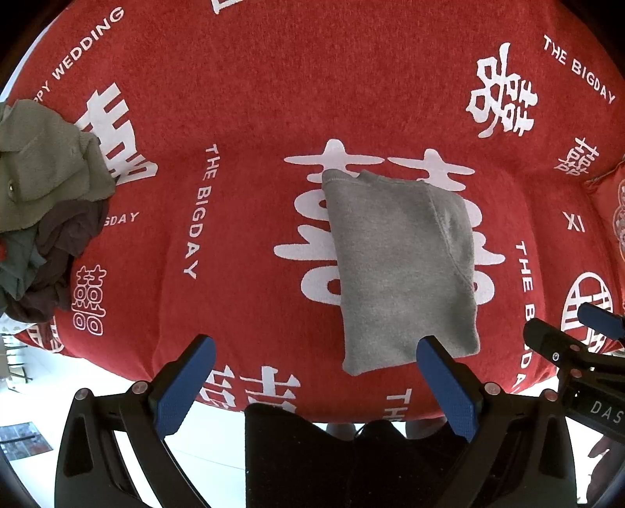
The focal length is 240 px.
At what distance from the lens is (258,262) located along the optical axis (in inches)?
15.21

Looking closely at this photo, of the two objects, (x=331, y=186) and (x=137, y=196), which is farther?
(x=137, y=196)

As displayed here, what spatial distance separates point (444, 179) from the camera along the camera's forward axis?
39.7cm

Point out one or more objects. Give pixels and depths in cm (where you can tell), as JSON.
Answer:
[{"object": "pale floor", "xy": [35, 375]}, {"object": "red printed cover", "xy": [254, 97], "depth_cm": 32.8}]

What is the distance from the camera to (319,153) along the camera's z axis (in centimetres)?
43.6

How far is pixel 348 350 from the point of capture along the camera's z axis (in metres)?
0.287

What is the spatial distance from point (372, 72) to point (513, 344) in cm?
52.6

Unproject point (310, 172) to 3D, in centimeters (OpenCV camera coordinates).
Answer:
(-0.8, -17.3, 42.5)

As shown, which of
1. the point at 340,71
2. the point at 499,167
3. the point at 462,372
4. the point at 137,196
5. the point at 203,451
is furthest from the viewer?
the point at 203,451

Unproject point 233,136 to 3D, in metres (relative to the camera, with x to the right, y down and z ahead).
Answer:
(-0.162, -0.260, 0.414)

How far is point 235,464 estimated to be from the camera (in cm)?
85.5

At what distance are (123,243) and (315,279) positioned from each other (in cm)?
46.3

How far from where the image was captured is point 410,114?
0.343m

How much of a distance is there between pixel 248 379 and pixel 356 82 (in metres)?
0.513

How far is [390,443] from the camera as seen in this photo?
0.933ft

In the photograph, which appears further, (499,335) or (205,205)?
(205,205)

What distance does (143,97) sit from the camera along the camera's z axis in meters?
0.296

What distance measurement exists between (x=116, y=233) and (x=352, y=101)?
59.2 cm
